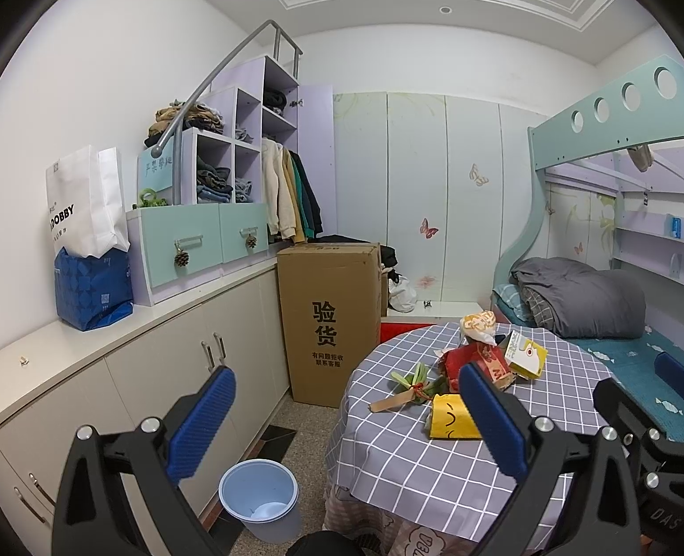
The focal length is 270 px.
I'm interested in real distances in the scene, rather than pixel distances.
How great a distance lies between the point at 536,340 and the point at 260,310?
3.374ft

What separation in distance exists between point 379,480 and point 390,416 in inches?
4.47

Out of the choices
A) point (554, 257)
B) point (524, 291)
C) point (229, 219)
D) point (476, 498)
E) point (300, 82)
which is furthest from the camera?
point (300, 82)

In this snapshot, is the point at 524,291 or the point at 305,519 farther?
the point at 524,291

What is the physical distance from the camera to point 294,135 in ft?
5.501

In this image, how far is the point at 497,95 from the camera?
137.1 cm

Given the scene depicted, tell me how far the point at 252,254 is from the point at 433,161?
1.279 meters

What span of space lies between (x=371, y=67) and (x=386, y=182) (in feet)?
3.028

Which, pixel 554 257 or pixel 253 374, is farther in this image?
pixel 554 257

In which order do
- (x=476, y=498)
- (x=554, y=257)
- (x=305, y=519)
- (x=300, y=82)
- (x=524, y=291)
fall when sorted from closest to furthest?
(x=476, y=498), (x=305, y=519), (x=524, y=291), (x=554, y=257), (x=300, y=82)

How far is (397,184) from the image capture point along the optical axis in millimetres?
1703

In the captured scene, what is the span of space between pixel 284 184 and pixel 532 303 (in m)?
1.441

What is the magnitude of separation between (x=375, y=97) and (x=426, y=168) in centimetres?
62.8

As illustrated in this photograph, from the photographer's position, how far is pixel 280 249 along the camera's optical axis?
149.2 centimetres

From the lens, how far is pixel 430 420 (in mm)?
331

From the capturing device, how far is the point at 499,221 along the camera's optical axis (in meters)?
1.592

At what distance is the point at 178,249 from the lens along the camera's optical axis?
0.769 meters

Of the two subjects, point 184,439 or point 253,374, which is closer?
point 184,439

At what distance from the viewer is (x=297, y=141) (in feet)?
5.520

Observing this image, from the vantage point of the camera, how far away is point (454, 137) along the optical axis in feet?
5.047

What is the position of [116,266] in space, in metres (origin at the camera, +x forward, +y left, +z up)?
(0.576, 0.643, 0.043)

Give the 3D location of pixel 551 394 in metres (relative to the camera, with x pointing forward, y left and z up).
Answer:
(0.340, -0.370, -0.200)

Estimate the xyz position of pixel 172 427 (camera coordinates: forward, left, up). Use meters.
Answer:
(0.064, 0.054, -0.046)
